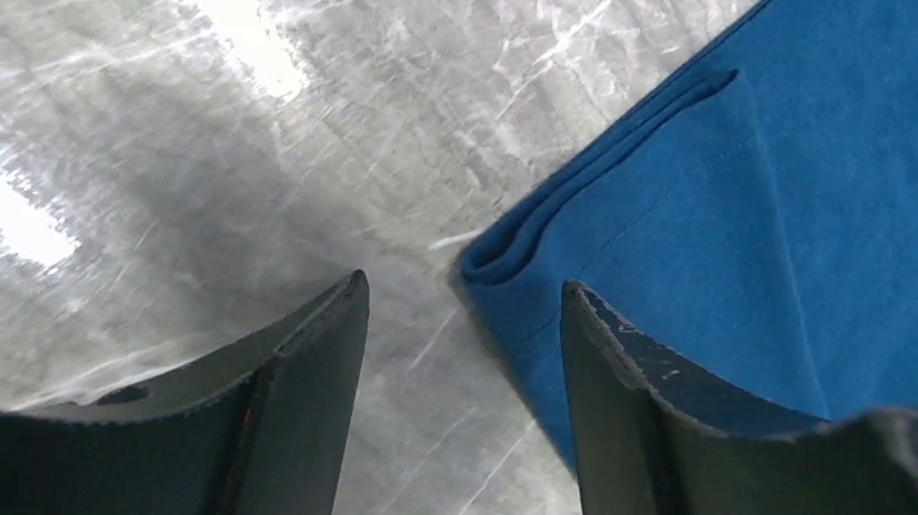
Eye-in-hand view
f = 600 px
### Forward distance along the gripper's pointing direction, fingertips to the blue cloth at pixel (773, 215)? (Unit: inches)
2.1 in ahead.

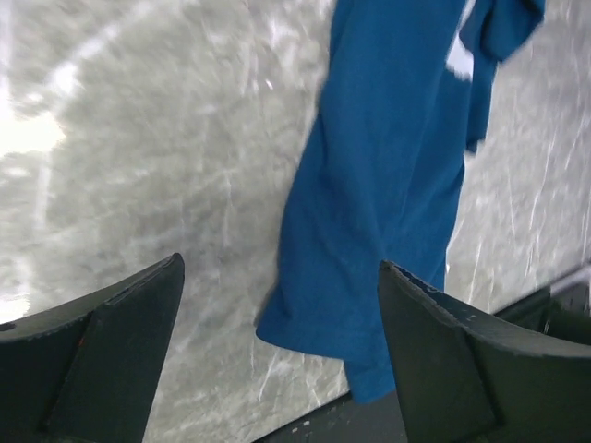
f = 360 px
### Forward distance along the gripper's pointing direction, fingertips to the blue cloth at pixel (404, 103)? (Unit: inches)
6.9 in ahead.

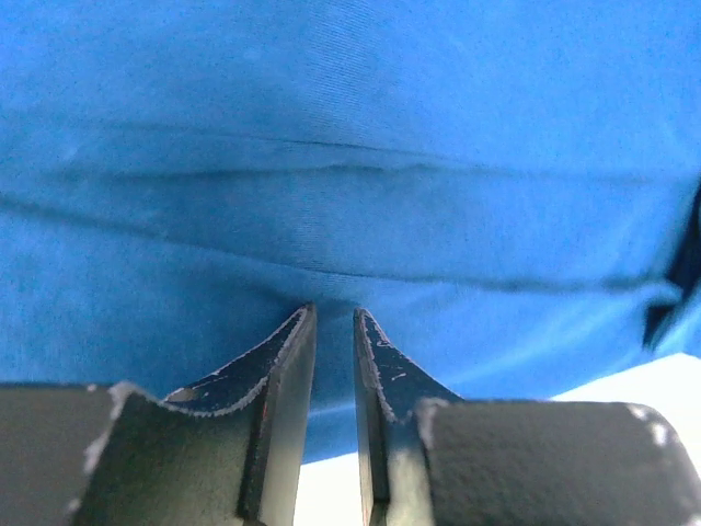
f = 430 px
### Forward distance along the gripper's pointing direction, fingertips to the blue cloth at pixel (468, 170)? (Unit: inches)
2.4 in ahead.

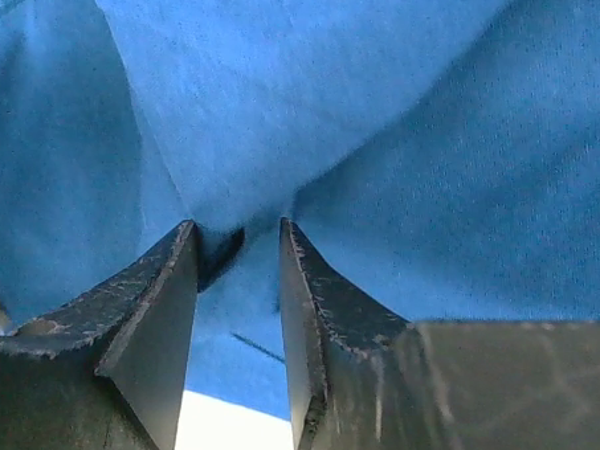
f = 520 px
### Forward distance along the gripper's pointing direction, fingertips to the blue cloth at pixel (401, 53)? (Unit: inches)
0.5 in ahead.

